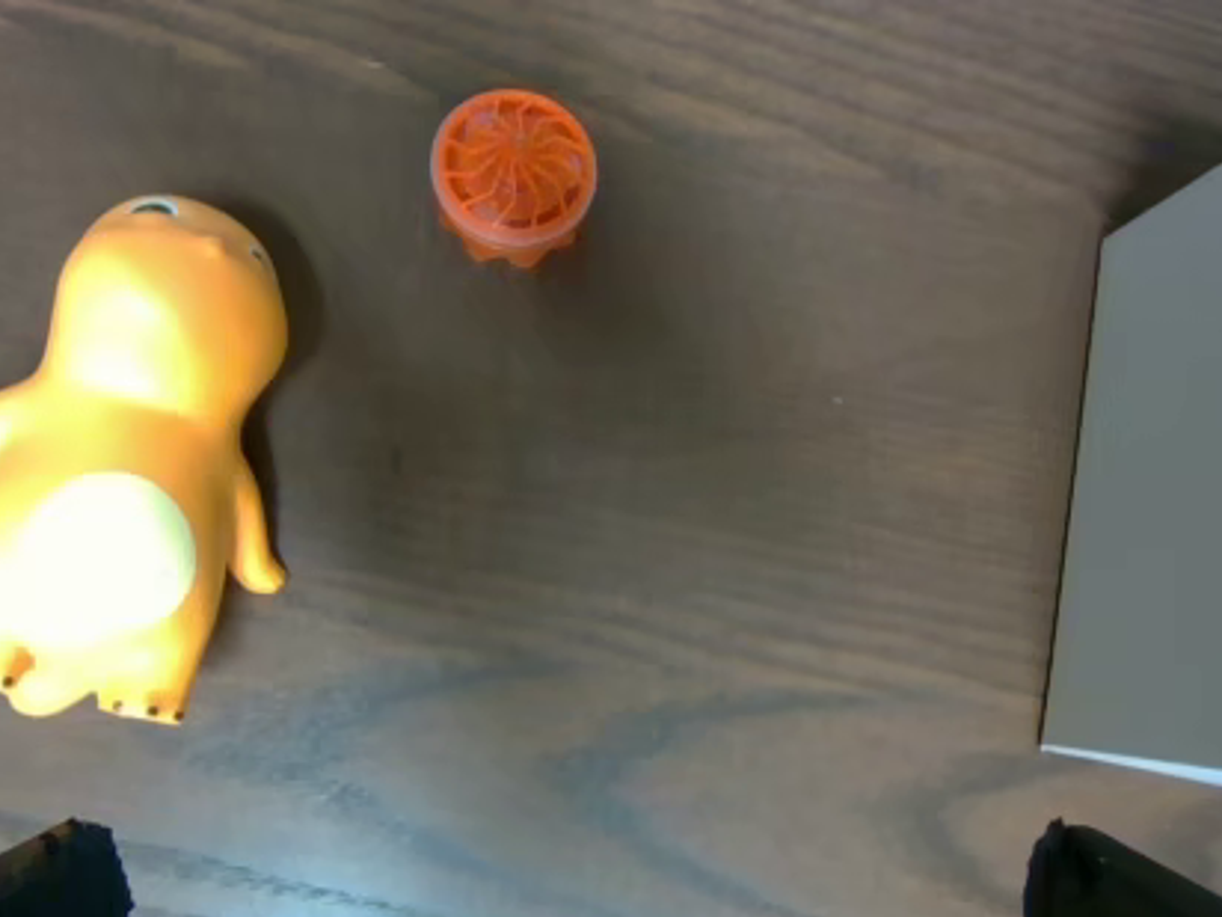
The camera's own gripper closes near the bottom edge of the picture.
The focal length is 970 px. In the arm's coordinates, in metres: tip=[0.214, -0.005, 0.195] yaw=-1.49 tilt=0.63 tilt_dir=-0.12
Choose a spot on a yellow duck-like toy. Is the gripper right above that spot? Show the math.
Yellow duck-like toy: pixel (105, 532)
Going straight down, the gripper lands at: (468, 749)
Error right in the image ≈ -0.091 m
Error up in the image ≈ 0.055 m
Image right, in the arm's axes = (cos(yaw), sin(yaw)) = (cos(-1.49), sin(-1.49)) = (0.081, -0.997)
Image up, in the arm's axes = (-sin(yaw), cos(yaw)) = (0.997, 0.081)
Move = error right × image right + error up × image up = -0.091 × (0.081, -0.997) + 0.055 × (0.997, 0.081) = (0.047, 0.095) m
Target = tip + move = (0.214, -0.005) + (0.047, 0.095) = (0.261, 0.090) m
Distance to move = √(0.047² + 0.095²) = 0.106 m
Lined up (within 0.02 m)? 0.106 ≥ 0.02, so no
